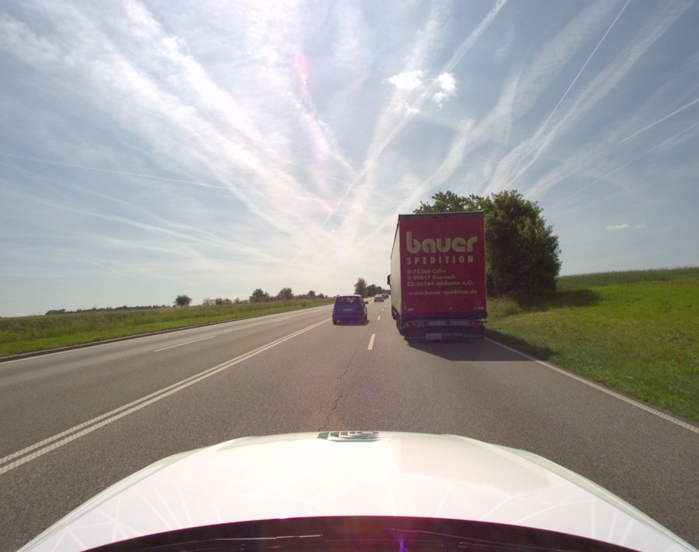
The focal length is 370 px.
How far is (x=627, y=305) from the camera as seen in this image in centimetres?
1544

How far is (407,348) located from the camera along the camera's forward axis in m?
10.5

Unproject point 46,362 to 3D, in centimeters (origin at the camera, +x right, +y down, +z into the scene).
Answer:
(-784, 222, 942)

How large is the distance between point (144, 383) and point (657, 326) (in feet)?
43.3

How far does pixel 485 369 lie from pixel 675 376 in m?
2.93

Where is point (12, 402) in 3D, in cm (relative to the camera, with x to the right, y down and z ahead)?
(-525, 194, 565)

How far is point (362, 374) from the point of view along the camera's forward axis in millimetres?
7068

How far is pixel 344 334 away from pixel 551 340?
707 centimetres

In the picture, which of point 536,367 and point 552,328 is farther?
point 552,328

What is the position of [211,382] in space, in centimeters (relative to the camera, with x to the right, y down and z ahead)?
(-245, 188, 651)

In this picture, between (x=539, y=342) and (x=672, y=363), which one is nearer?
(x=672, y=363)

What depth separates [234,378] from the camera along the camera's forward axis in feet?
22.9

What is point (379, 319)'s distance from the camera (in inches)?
883

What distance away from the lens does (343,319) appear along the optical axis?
59.9 feet

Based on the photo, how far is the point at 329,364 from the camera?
8.19 metres

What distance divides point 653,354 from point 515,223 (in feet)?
53.8

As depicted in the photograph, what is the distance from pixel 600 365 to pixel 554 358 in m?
0.87

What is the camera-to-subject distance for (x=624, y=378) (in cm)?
624

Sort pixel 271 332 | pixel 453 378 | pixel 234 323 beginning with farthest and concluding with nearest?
pixel 234 323
pixel 271 332
pixel 453 378

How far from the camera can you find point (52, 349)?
37.3ft

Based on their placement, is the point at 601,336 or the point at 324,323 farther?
the point at 324,323

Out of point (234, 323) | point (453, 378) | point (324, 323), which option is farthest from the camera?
point (234, 323)

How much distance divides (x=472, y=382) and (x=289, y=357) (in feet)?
15.1
